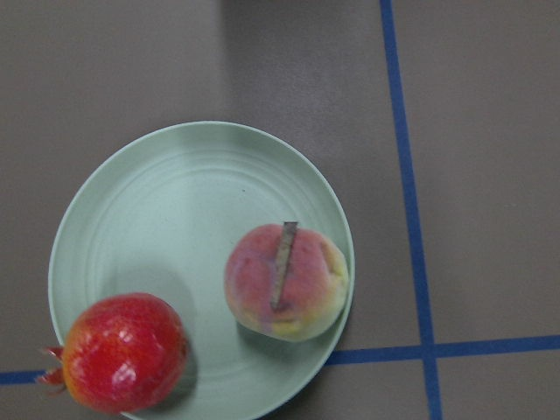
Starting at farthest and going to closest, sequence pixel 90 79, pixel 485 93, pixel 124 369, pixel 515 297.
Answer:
pixel 90 79
pixel 485 93
pixel 515 297
pixel 124 369

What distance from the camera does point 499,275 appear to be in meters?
0.30

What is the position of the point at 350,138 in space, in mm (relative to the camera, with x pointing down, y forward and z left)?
(-58, 334, -58)

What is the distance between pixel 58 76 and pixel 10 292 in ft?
0.64

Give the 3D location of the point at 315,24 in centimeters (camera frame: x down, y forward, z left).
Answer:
(-16.2, 35.6, -3.1)

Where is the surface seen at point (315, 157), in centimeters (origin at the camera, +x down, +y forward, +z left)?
(-4.3, 33.3, -2.9)

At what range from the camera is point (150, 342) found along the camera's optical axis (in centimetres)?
25.1

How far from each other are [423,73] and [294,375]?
26.4 cm

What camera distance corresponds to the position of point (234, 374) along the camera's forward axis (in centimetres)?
30.2

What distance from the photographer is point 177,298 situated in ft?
1.04

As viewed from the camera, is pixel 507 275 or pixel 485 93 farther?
pixel 485 93

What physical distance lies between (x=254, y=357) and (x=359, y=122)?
20.5 cm

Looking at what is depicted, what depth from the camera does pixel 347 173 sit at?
0.33 m

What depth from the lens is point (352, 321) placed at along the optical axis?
0.31 metres

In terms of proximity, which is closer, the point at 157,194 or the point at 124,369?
the point at 124,369

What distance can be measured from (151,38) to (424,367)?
35.9 centimetres

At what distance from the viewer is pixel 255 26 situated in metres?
0.36

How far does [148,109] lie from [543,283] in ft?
1.14

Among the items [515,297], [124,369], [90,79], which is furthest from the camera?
[90,79]

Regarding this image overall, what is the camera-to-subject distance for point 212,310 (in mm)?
313

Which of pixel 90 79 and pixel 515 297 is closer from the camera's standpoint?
pixel 515 297

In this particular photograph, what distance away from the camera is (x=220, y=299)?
31.5 centimetres

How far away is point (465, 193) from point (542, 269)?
79 millimetres
